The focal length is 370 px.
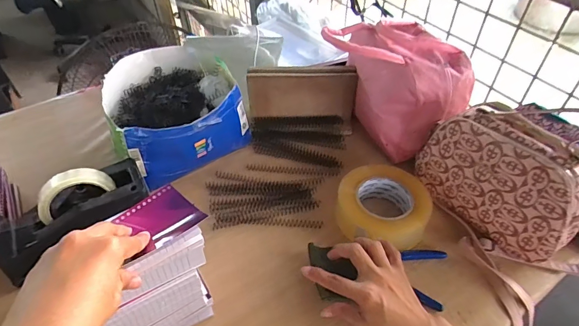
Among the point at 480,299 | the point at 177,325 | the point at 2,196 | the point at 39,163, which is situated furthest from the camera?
the point at 39,163

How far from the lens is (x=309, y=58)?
0.84 meters

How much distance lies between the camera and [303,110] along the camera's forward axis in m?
0.71

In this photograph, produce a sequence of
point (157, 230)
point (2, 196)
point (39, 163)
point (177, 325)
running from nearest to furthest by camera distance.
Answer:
point (157, 230) → point (177, 325) → point (2, 196) → point (39, 163)

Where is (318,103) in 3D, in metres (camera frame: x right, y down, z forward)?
(0.054, -0.112, 0.701)

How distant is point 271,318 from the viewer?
18.53 inches

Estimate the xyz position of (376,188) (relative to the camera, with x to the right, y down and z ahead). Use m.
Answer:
(0.142, 0.041, 0.602)

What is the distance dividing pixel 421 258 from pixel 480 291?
3.31 inches

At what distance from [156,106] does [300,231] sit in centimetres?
31.5

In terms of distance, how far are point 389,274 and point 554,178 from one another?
22.7 cm

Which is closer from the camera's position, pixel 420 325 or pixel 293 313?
pixel 420 325

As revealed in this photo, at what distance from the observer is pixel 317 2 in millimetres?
972

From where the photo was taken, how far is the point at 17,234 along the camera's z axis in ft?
1.64

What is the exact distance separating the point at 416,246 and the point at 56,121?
733 mm

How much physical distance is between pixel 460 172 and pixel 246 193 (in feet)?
1.09

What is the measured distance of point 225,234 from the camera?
556 millimetres

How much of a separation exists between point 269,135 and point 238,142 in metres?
0.07

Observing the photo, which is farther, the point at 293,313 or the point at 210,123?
the point at 210,123

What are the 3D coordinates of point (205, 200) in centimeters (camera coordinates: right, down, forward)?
(-13.7, 6.1, 60.1)

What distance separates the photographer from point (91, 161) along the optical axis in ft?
2.25

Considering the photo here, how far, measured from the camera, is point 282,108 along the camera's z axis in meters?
0.71

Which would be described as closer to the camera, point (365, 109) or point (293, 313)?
point (293, 313)

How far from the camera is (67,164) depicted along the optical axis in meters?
0.69
